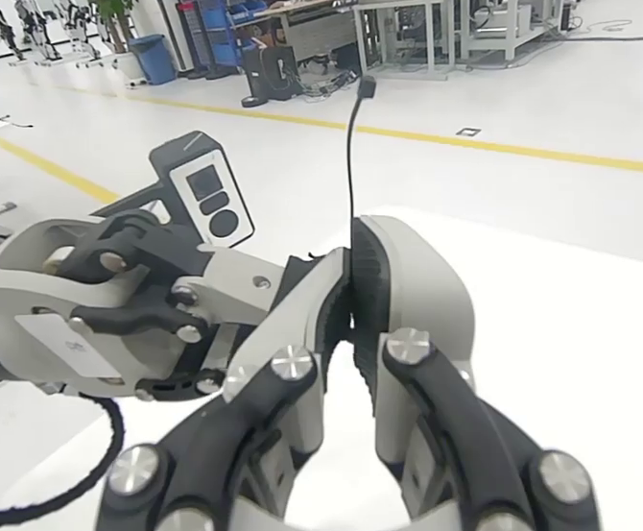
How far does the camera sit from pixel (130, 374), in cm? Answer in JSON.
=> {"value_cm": 16.3}
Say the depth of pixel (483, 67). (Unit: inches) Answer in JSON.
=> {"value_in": 143.2}
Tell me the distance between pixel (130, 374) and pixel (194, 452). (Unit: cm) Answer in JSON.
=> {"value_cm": 10.4}
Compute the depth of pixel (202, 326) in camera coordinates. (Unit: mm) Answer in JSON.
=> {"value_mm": 142}
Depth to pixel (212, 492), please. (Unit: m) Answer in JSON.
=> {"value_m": 0.067}
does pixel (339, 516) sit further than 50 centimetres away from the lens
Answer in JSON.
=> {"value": false}
